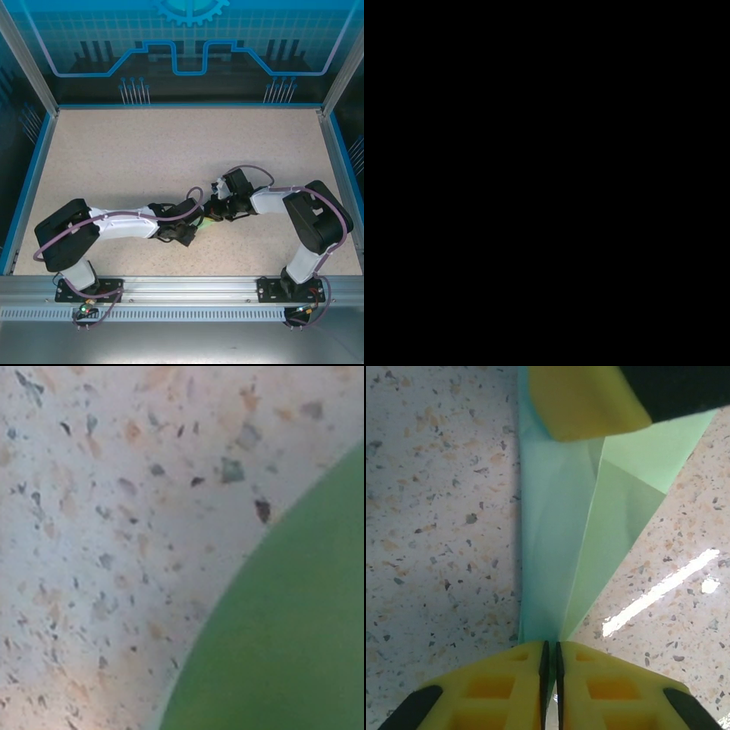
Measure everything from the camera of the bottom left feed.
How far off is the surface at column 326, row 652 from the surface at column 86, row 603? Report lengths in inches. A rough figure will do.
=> Straight-line distance, the surface at column 86, row 603 to the surface at column 326, row 652: 2 in.
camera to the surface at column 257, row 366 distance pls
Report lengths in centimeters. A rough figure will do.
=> The camera sees the surface at column 257, row 366 at a depth of 7 cm.
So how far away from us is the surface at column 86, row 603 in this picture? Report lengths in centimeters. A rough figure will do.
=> The surface at column 86, row 603 is at a depth of 10 cm.
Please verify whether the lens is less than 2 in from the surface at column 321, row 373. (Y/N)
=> N
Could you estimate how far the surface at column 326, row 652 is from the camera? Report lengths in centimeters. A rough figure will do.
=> The distance between the lens and the surface at column 326, row 652 is 7 cm.
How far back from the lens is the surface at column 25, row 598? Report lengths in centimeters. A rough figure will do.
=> The surface at column 25, row 598 sits 11 cm from the camera.
